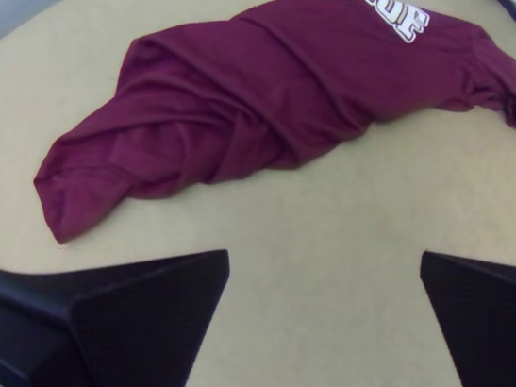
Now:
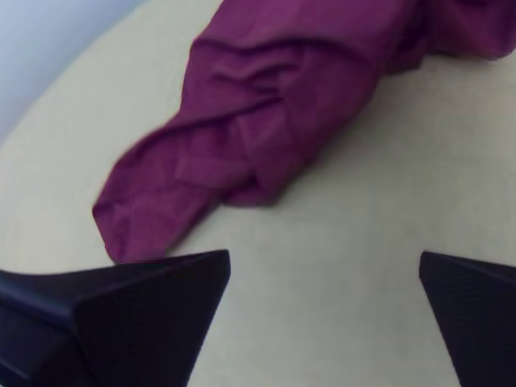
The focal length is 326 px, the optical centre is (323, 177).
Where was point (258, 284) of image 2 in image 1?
hidden
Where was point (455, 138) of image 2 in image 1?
[398, 213]
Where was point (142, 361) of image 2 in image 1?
on the gripper
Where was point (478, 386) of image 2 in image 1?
on the gripper
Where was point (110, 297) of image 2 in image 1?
on the gripper
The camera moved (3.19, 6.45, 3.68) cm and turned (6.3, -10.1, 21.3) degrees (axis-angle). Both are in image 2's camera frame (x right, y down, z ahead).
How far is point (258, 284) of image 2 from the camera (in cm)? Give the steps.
Same point in image 1: hidden, so can't triangulate
Depth by eye ≈ 23.0 cm
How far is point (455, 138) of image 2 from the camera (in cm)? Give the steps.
Same point in image 1: (398, 213)
Lens distortion: too large to triangulate
Depth by eye ≈ 26.9 cm
